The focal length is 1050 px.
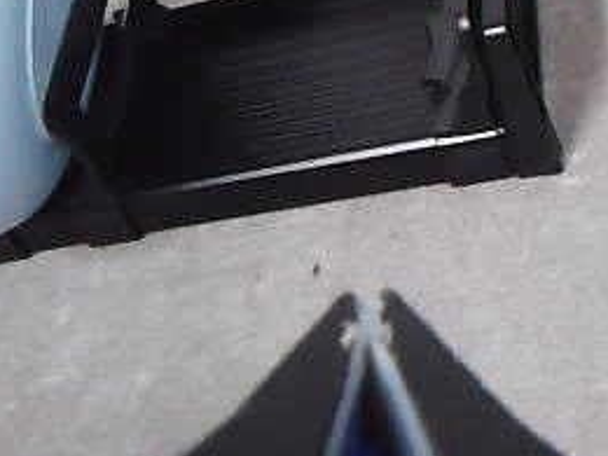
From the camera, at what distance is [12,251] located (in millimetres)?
459

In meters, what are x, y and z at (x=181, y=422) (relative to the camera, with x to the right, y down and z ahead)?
(-0.043, 0.068, 0.387)

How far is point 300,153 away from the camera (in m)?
0.424

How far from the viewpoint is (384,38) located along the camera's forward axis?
0.441 meters

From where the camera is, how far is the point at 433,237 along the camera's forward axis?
1.262 feet

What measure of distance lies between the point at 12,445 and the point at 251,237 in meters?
0.116

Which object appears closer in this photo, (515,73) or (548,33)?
(515,73)

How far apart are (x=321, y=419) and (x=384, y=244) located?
0.296m

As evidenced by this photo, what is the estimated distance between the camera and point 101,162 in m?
0.418

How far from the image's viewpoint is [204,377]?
393 mm

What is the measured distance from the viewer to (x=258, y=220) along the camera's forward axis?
423 millimetres

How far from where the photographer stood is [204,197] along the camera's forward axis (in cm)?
42.0

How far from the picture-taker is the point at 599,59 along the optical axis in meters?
0.395

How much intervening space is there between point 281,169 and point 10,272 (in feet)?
0.448

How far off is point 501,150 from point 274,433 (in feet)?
0.956

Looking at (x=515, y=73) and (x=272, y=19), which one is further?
(x=272, y=19)

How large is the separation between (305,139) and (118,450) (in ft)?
0.450

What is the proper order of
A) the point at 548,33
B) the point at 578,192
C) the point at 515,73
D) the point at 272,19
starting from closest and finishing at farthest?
the point at 515,73
the point at 578,192
the point at 548,33
the point at 272,19

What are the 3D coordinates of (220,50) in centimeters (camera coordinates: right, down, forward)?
(-3.8, -8.1, 47.9)

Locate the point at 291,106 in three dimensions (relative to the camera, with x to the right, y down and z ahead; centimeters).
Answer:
(-0.6, -5.1, 44.2)

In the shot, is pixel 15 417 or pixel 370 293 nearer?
pixel 370 293

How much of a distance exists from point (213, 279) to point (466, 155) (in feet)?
0.363

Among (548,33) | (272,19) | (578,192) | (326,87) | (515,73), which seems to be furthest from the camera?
(272,19)
